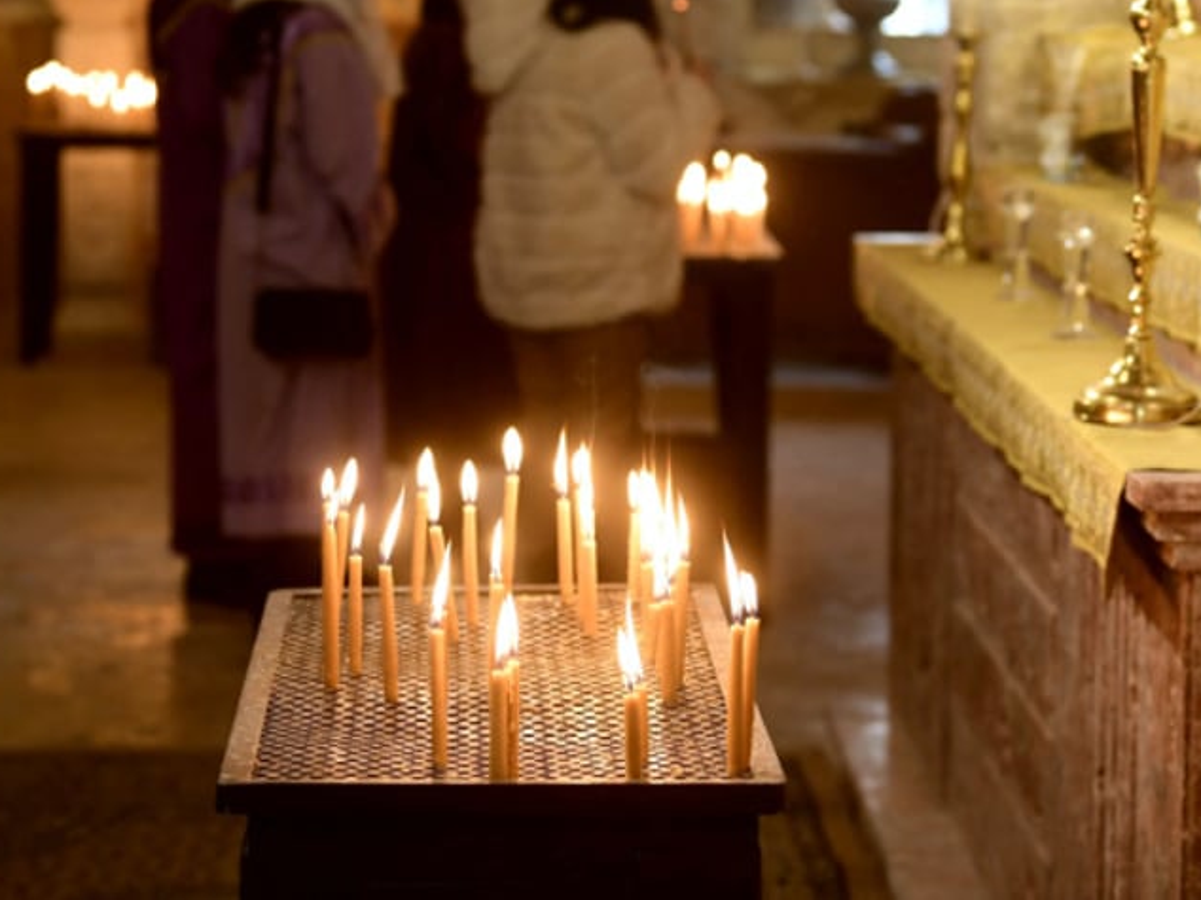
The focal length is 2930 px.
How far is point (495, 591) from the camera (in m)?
3.223
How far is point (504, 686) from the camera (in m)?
2.877
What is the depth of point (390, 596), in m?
3.250
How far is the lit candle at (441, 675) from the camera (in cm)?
299.4
